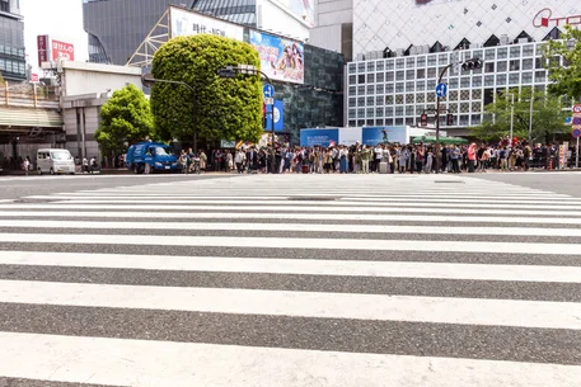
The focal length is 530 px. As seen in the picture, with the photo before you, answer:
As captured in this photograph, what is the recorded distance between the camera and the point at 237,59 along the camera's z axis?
38228 mm

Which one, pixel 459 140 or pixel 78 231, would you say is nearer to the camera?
pixel 78 231

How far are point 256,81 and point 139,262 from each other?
35.5 meters

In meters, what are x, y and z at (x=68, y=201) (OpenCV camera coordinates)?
(-4.27, 0.15, 10.18)

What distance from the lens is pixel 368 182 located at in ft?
55.3

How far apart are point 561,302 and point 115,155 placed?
139 feet

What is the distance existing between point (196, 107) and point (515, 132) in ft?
130

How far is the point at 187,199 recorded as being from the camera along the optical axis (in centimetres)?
1040

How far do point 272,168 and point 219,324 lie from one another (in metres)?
27.6

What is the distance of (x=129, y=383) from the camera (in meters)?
2.39

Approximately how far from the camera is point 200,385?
93.2 inches

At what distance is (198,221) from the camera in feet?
23.7

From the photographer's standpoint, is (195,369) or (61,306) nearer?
(195,369)

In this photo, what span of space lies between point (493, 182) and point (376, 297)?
14.4 meters

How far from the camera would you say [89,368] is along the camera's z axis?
2567 millimetres

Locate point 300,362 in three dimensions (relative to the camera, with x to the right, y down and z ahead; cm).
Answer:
(5, 84, 259)

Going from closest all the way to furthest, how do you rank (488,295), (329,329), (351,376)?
1. (351,376)
2. (329,329)
3. (488,295)

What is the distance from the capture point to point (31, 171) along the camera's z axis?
4569 centimetres

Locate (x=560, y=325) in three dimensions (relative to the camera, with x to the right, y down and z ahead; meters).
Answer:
(1.58, 0.78, 3.04)

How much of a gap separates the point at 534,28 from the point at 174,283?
86671mm

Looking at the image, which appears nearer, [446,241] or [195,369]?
[195,369]

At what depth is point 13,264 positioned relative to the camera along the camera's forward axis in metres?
4.78

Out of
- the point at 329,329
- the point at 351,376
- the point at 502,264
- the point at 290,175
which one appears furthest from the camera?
the point at 290,175
